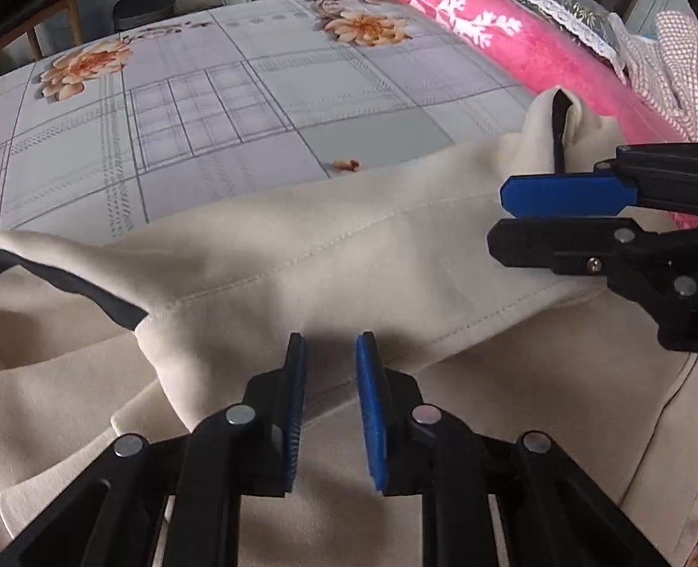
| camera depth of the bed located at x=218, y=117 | 20 centimetres |
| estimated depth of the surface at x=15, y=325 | 11 centimetres |
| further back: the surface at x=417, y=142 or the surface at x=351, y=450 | the surface at x=417, y=142 |
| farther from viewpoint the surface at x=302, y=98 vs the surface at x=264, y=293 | the surface at x=302, y=98 |
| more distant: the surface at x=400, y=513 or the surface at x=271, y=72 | the surface at x=271, y=72 |
